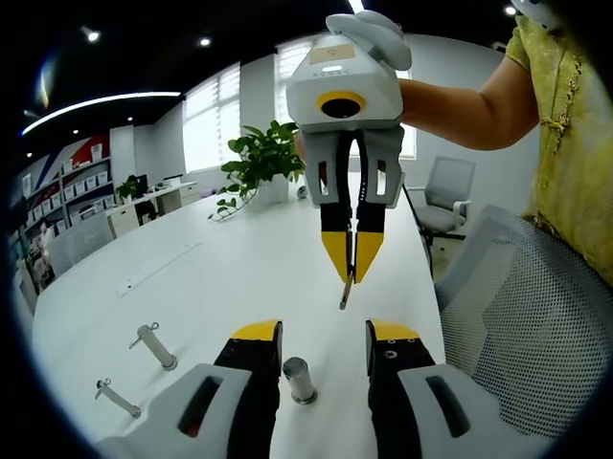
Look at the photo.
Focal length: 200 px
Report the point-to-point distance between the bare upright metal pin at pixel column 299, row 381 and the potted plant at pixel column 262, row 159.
0.725 m.
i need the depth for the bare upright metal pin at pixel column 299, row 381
0.121 m.
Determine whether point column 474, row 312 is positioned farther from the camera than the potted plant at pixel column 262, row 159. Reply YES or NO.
NO.
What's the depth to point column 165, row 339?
0.191 m.
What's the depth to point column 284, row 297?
0.294 m.
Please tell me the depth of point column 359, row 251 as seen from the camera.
0.155 m.
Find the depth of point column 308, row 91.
0.087 m.
